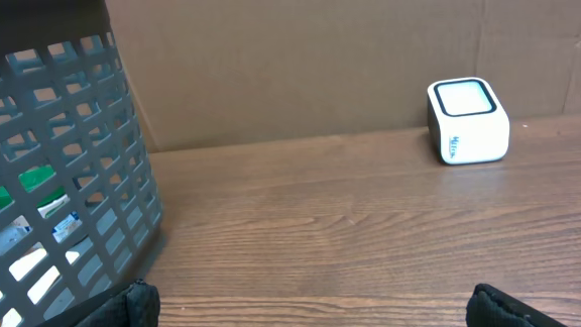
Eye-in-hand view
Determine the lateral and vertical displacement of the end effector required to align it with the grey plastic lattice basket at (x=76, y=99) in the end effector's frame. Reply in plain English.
The lateral and vertical move bringing the gripper in line with the grey plastic lattice basket at (x=76, y=99) is 7.4 in to the left and 0.7 in up.

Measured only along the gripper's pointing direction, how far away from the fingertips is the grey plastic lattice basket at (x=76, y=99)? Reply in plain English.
Projected onto the approach axis, the distance from the fingertips to the grey plastic lattice basket at (x=76, y=99) comes to 7.6 in.

